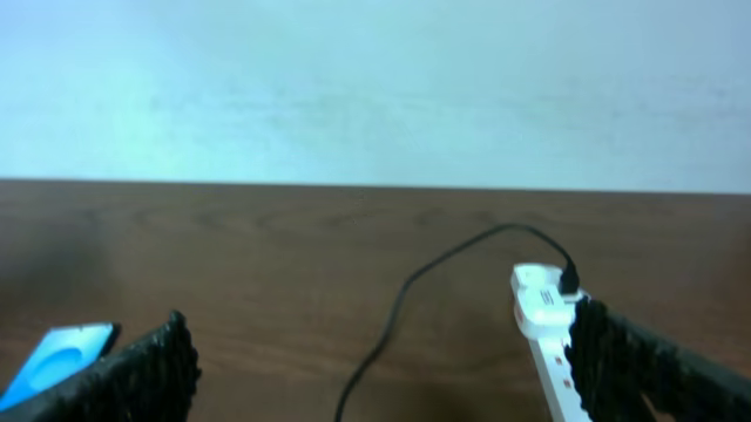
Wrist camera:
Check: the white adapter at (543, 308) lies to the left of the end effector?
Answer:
no
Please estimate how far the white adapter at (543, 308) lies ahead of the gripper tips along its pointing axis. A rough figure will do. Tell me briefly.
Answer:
0.21 metres.
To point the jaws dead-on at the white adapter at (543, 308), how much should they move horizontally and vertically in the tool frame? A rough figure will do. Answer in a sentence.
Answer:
Move 0.16 metres right and 0.16 metres down.
